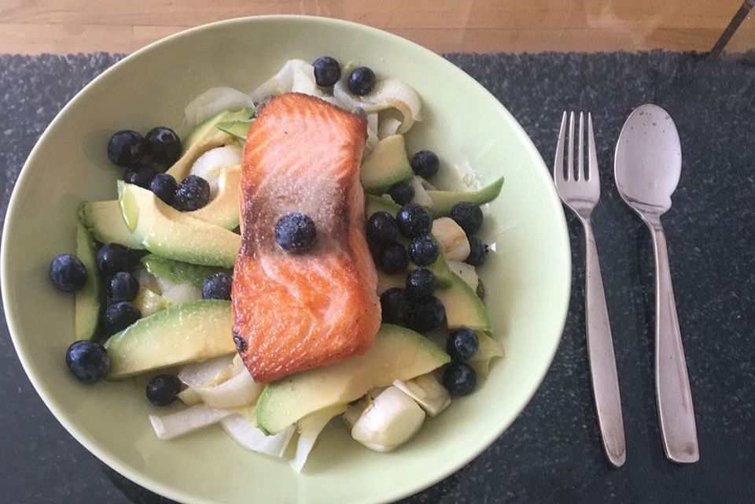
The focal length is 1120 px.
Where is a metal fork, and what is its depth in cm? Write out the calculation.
Pixel: (597, 310)
Edge pixels: (572, 112), (616, 465)
Size in the image = sqrt((616 - 572)^2 + (465 - 112)^2) = 356 px
Physical size: about 19.2 cm
Depth = focal length * physical size / size in the image = 1120 * 19.2 / 356 = 60.4 cm
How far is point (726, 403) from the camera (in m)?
0.605
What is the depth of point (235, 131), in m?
0.590
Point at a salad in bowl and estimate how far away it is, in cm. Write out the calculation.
Pixel: (285, 267)
Edge pixels: (52, 261), (476, 273)
Size in the image = sqrt((476 - 52)^2 + (273 - 261)^2) = 424 px
Physical size: about 21.0 cm
Depth = focal length * physical size / size in the image = 1120 * 21.0 / 424 = 55.5 cm
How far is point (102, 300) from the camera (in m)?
0.559
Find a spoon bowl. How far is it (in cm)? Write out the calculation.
Pixel: (648, 161)
Edge pixels: (645, 217), (650, 104)
Size in the image = sqrt((650 - 645)^2 + (217 - 104)^2) = 113 px
Physical size: about 6.7 cm
Depth = focal length * physical size / size in the image = 1120 * 6.7 / 113 = 66.4 cm
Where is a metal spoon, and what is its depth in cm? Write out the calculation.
Pixel: (652, 202)
Edge pixels: (642, 105), (680, 461)
Size in the image = sqrt((680 - 642)^2 + (461 - 105)^2) = 358 px
Physical size: about 20.7 cm
Depth = focal length * physical size / size in the image = 1120 * 20.7 / 358 = 64.8 cm
